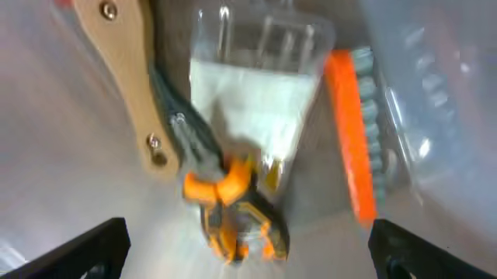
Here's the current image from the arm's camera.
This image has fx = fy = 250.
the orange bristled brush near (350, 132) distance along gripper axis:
68 mm
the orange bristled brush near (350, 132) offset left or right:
right: 63 mm
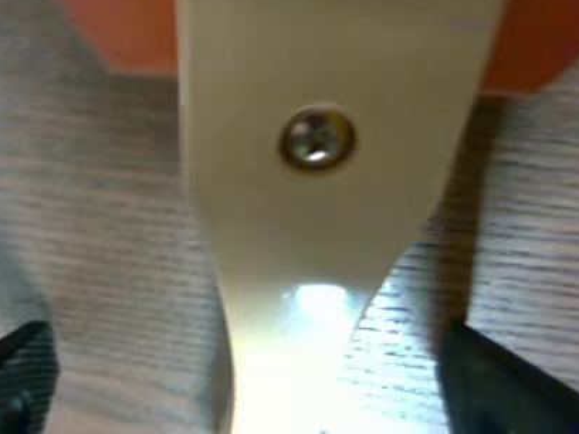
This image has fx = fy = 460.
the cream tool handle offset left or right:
right: 12 mm
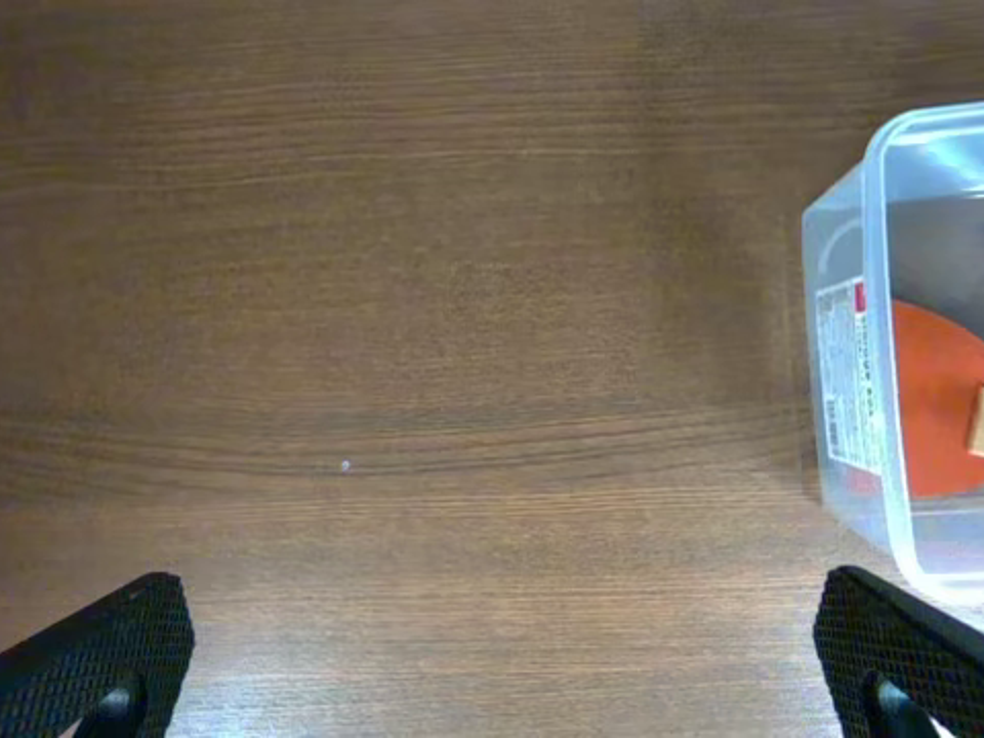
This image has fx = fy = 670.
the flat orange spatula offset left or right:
right: 217 mm
